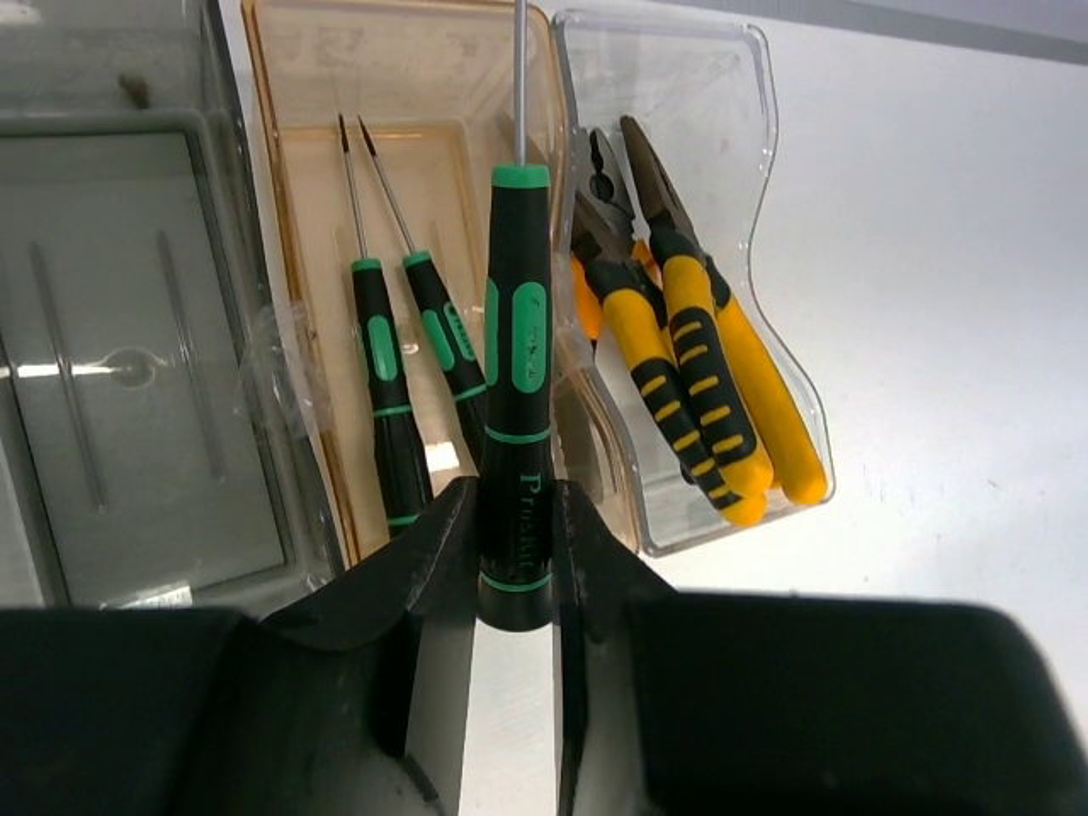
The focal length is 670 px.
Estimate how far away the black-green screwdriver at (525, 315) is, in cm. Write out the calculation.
Real size ≈ 1.2 cm
Opposite edges: (485, 314), (550, 316)
Size in the image = √((550 − 485)² + (316 − 314)²) = 65 px
Depth = focal length × real size / size in the image = 670 × 1.2 / 65 = 12.4 cm
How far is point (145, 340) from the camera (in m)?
0.196
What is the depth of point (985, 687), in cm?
3.1
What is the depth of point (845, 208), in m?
0.322
